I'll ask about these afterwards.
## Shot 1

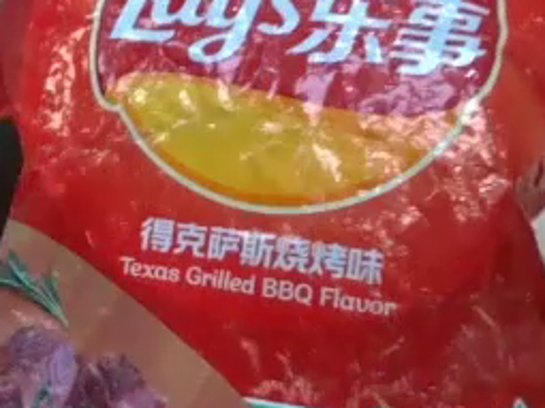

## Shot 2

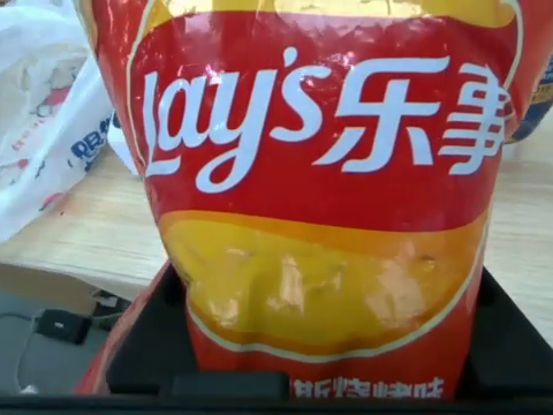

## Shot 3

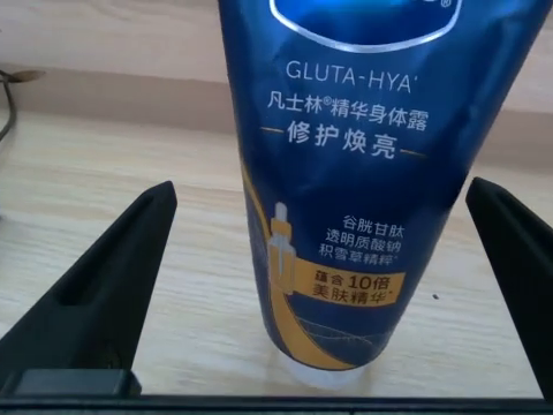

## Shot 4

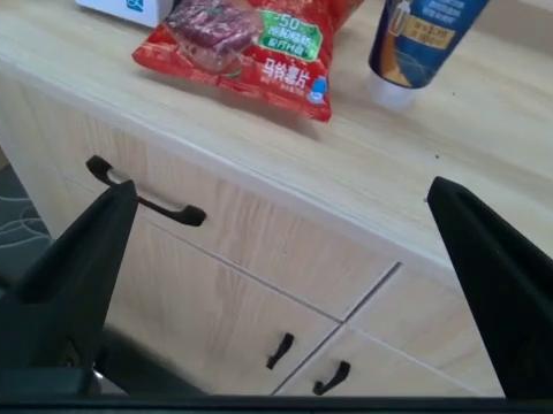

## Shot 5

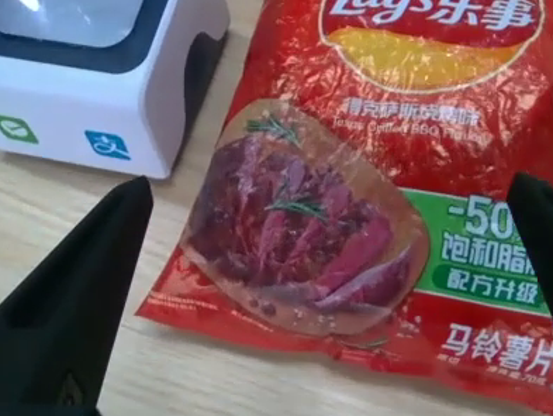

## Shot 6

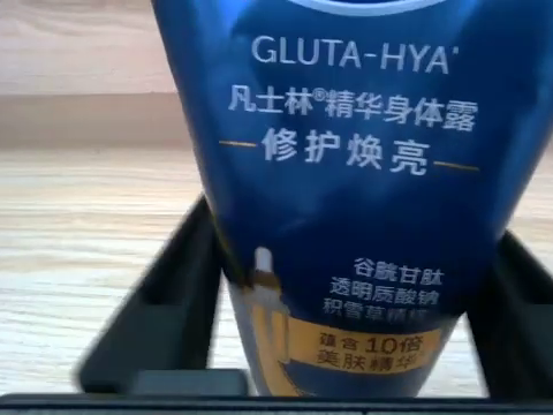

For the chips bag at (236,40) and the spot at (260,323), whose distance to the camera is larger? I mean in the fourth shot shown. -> spot at (260,323)
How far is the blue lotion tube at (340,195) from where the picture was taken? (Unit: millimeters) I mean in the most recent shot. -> 70
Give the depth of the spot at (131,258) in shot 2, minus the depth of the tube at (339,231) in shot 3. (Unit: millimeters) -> 242
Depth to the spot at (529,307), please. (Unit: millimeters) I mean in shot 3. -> 87
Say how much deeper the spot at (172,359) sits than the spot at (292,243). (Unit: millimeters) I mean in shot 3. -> 66
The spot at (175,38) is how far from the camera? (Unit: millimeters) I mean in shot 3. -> 470
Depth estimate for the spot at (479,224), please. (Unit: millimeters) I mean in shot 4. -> 99
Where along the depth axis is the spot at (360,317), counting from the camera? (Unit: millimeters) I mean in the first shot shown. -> 135
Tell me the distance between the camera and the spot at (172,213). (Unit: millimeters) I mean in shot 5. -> 226
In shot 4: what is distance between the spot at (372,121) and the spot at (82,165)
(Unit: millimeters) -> 305
